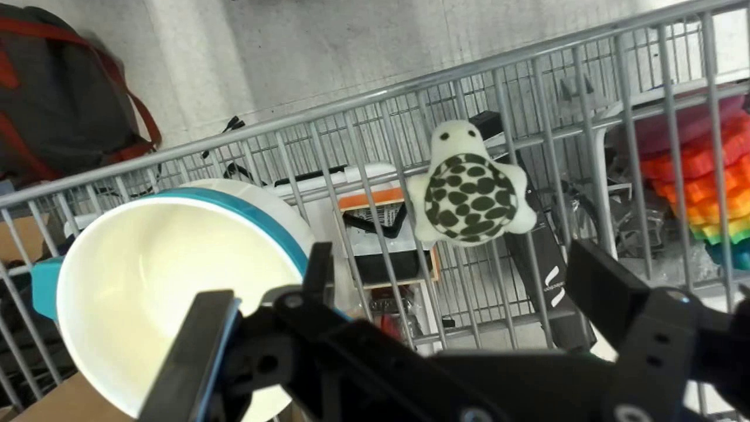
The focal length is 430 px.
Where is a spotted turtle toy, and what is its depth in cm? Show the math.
Position in the image: (467, 194)
Opposite edges: (451, 121), (480, 244)
Apparent size = sqrt((480 - 451)**2 + (244 - 121)**2) = 126 px
Real size ~ 6.4 cm
Distance from the camera = focal length * real size / apparent size = 430 * 6.4 / 126 = 21.8 cm
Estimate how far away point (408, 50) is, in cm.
88.2
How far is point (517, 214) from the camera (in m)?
0.20
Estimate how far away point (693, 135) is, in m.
0.55
